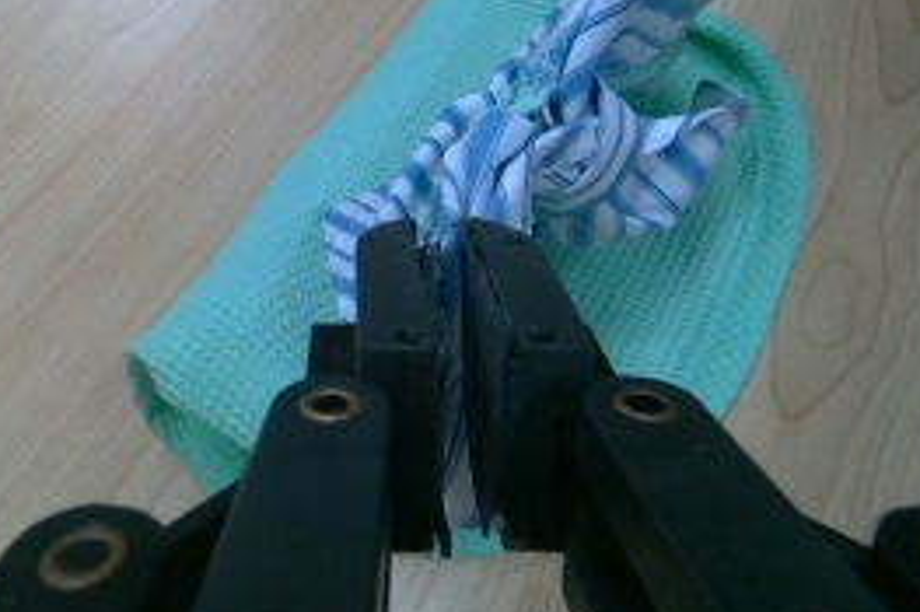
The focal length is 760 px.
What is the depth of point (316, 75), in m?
0.237
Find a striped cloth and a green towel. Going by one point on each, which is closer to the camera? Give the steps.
Striped cloth: pixel (585, 176), depth ≈ 15.0 cm
Green towel: pixel (676, 292), depth ≈ 18.5 cm
Comparison: 15.0 < 18.5
Closer: striped cloth
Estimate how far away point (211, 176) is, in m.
0.224
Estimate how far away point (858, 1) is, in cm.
22.0
